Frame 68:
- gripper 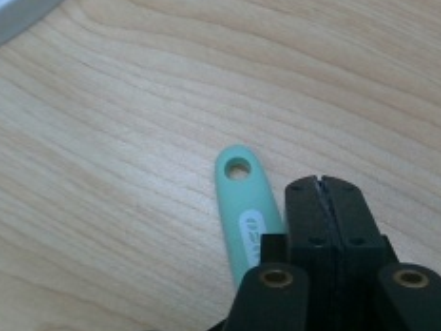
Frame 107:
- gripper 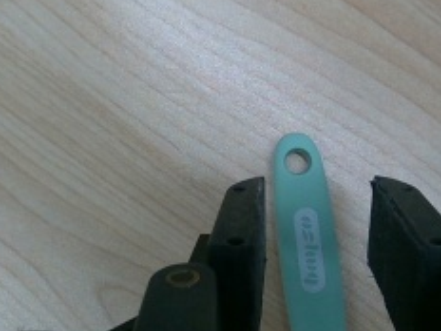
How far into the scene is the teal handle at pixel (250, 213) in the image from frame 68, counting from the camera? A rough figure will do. 12 cm
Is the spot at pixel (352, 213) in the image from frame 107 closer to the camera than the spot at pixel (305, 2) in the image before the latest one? yes
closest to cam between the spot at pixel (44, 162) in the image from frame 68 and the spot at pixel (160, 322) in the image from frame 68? the spot at pixel (160, 322) in the image from frame 68
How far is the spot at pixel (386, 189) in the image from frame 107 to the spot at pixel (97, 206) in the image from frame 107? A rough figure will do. 9 cm
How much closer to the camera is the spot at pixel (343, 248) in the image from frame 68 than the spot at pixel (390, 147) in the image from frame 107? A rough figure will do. 5 cm
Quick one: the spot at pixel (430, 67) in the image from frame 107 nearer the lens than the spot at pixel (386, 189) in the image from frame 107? no
